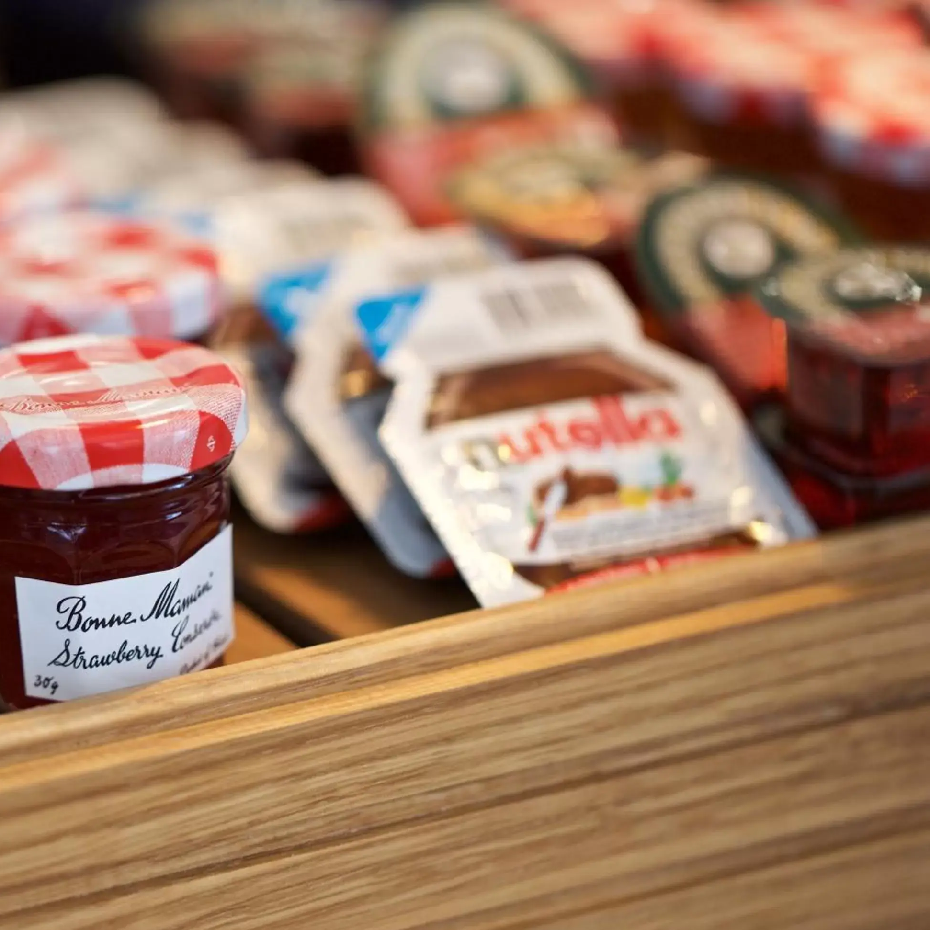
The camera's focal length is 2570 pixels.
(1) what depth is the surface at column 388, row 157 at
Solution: 51.1 centimetres
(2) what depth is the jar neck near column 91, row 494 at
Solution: 33.6 centimetres
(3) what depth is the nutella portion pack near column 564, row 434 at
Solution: 39.4 centimetres
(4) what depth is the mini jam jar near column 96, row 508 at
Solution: 33.8 centimetres
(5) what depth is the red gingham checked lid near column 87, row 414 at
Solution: 34.0 centimetres
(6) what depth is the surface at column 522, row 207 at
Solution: 46.9 centimetres
